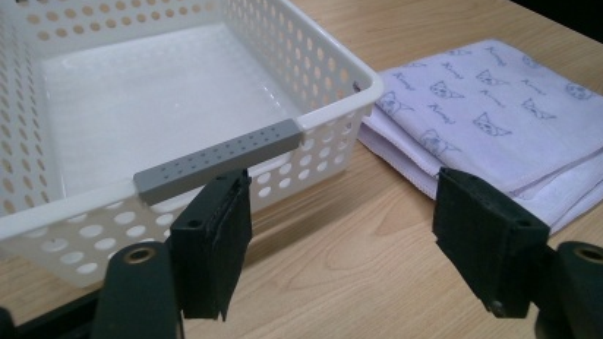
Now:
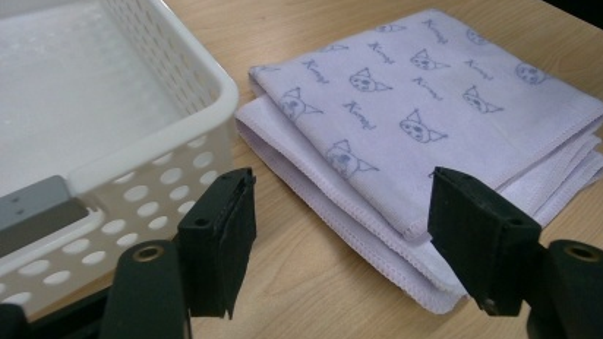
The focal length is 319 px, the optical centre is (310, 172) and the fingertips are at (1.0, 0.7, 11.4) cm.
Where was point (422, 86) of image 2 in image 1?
[488, 96]
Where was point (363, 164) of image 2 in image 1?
[449, 145]
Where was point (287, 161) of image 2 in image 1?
[388, 142]
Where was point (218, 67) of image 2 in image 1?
[366, 66]
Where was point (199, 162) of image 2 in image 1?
[343, 132]
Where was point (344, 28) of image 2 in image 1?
[416, 52]
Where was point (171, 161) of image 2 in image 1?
[333, 126]
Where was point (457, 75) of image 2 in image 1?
[516, 90]
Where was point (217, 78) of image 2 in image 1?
[367, 72]
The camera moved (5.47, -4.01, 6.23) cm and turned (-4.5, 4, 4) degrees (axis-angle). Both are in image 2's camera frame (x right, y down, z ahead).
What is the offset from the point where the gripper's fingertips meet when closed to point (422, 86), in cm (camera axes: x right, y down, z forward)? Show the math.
In image 1: (488, 96)
Lens distortion: small
Without the rotation = (488, 96) rotated by (4.5, -4, -4) degrees = (457, 61)
Shift in x = 457 − 422 = 35 px
Pixels from centre = 457 − 310 = 147 px
Depth = (focal length × move right − pixels from centre × move ahead) ÷ shift = (319 × 5.47 − 147 × 6.23) ÷ 35 = (1744.93 − 915.81) ÷ 35 = 829.12 ÷ 35 = 23.7 cm
Right of the camera = (x − centre x) × depth ÷ focal length = (422 − 310) × 23.7 ÷ 319 = 8.3 cm
Down from the camera = (y − centre y) × depth ÷ focal length = (86 − 172) × 23.7 ÷ 319 = -6.4 cm
From the fingertips = (right, down, depth) − fingertips = (8.3, -6.4, 23.7) − (1.0, 0.7, 11.4) = (7.3, -7.1, 12.3) cm
Would the fingertips close on that exact spot? no
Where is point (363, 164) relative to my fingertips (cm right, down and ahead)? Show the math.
In image 1: (449, 145)
Lens distortion: small
Without the rotation = (449, 145) rotated by (4.5, -4, -4) degrees = (422, 112)
Shift in x = 422 − 363 = 59 px
Pixels from centre = 422 − 310 = 112 px
Depth = (focal length × move right − pixels from centre × move ahead) ÷ shift = (319 × 5.47 − 112 × 6.23) ÷ 59 = (1744.93 − 697.76) ÷ 59 = 1047.17 ÷ 59 = 17.7 cm
Right of the camera = (x − centre x) × depth ÷ focal length = (363 − 310) × 17.7 ÷ 319 = 2.9 cm
Down from the camera = (y − centre y) × depth ÷ focal length = (164 − 172) × 17.7 ÷ 319 = -0.4 cm
From the fingertips = (right, down, depth) − fingertips = (2.9, -0.4, 17.7) − (1.0, 0.7, 11.4) = (1.9, -1.1, 6.3) cm
Would the fingertips close on that exact spot? no
